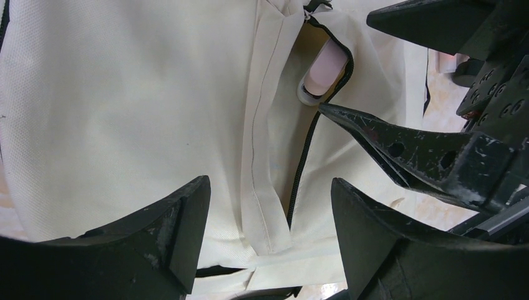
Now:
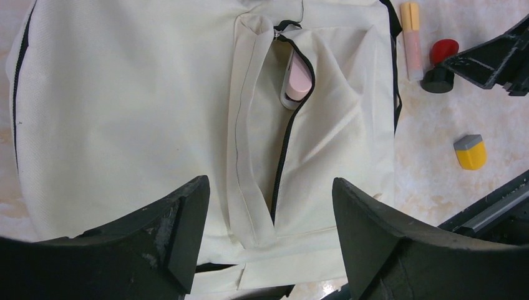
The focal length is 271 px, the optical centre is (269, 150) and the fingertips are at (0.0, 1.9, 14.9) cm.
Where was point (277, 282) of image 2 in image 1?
[287, 284]
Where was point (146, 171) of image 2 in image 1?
[152, 170]
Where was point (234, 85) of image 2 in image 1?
[254, 74]
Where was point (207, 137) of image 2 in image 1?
[220, 133]
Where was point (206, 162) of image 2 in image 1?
[218, 161]
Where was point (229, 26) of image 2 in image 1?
[251, 3]
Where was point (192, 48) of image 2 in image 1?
[208, 28]
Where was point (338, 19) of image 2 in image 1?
out of view
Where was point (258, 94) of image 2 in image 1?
[280, 83]
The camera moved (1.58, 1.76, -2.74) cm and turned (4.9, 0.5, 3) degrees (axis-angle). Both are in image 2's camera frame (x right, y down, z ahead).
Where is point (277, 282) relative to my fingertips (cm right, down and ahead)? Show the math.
Same point in image 1: (287, 284)
Lens distortion: small
With the camera's turn undone = (287, 284) rotated by (-4.9, -0.5, -3) degrees = (293, 313)
Shift in y = 313 - 282 = 31 px
Pixels from centre = 313 - 150 = 163 px
Depth = (focal length · move down - pixels from centre · move ahead) / shift = (271 · 1.76 - 163 · (-2.74)) / 31 = (476.96 - (-446.62)) / 31 = 923.58 / 31 = 29.8 cm
Right of the camera ≈ 1.0 cm
Down from the camera ≈ 14.7 cm
Offset = (right, down, depth) - fingertips = (1.0, 14.7, 29.8) - (0.0, 1.9, 14.9) = (1.0, 12.8, 14.9) cm
Between the fingers? no
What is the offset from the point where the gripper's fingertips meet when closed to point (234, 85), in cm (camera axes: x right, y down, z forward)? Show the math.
Same point in image 1: (254, 74)
Lens distortion: small
With the camera's turn undone = (254, 74) rotated by (-4.9, -0.5, -3) degrees = (249, 99)
Shift in x = 249 - 234 = 15 px
Pixels from centre = 249 - 269 = -20 px
Depth = (focal length · move right - pixels from centre · move ahead) / shift = (271 · 1.58 - (-20) · (-2.74)) / 15 = (428.18 - 54.8) / 15 = 373.38 / 15 = 24.9 cm
Right of the camera = (x - centre x) · depth / focal length = (234 - 269) · 24.9 / 271 = -3.2 cm
Down from the camera = (y - centre y) · depth / focal length = (85 - 150) · 24.9 / 271 = -6.0 cm
Offset = (right, down, depth) - fingertips = (-3.2, -6.0, 24.9) - (0.0, 1.9, 14.9) = (-3.2, -7.9, 10.0) cm
Between the fingers? no
